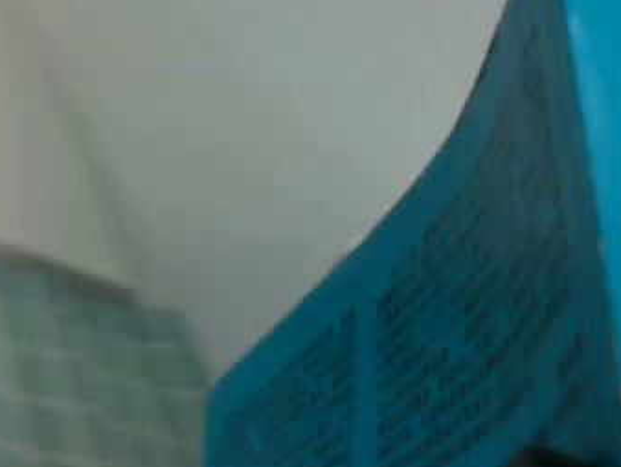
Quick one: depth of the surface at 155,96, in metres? 0.843
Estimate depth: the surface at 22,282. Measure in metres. 0.780
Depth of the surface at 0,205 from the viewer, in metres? 0.802
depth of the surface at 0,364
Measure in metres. 0.688
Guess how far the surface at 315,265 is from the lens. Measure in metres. 0.774
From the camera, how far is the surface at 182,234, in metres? 0.856
